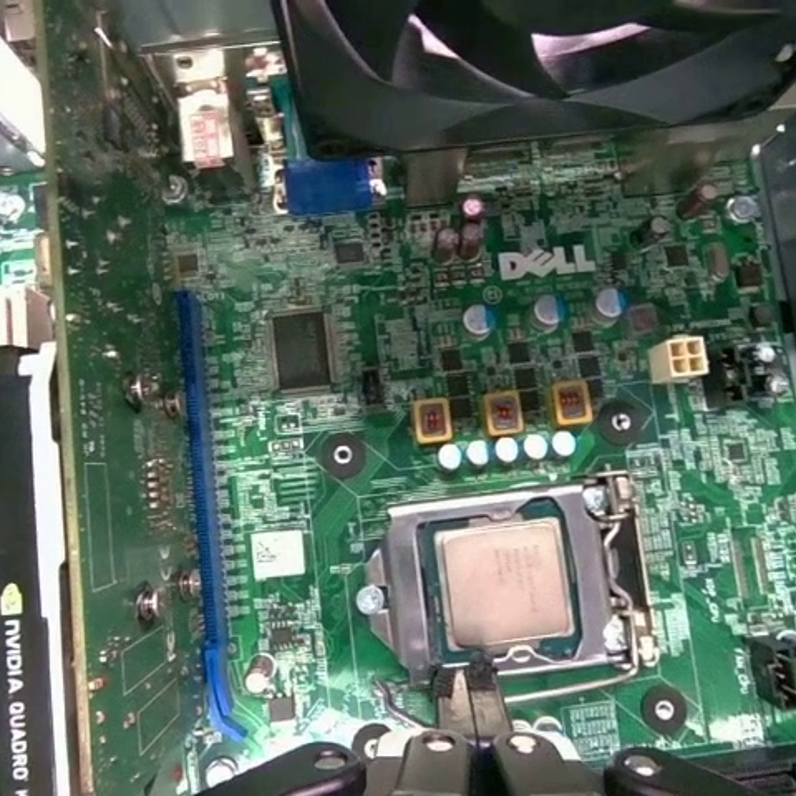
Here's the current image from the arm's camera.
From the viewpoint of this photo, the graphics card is 0.101 m away.
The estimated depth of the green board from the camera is 0.179 m.
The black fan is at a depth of 0.117 m.
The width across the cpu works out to 0.031 m.
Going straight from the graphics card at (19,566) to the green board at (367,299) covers 0.108 m.
